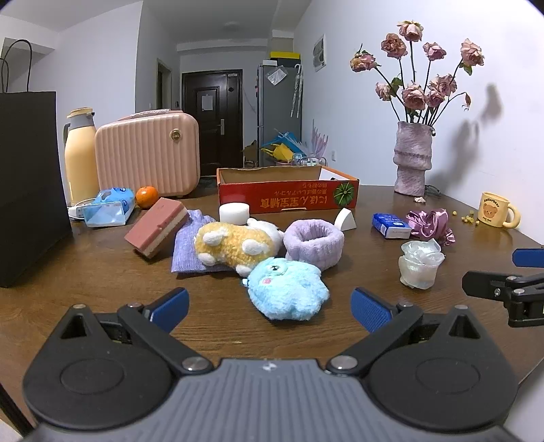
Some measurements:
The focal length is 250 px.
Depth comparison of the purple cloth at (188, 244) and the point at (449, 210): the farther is the point at (449, 210).
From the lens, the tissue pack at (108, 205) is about 0.471 m away.
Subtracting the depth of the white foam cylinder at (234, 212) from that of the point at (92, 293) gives -0.219 m.
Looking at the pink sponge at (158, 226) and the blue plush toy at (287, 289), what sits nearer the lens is the blue plush toy.
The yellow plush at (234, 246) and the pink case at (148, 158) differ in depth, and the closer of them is the yellow plush.
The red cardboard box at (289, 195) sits 0.559 m from the camera.
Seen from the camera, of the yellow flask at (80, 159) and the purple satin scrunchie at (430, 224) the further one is the yellow flask.
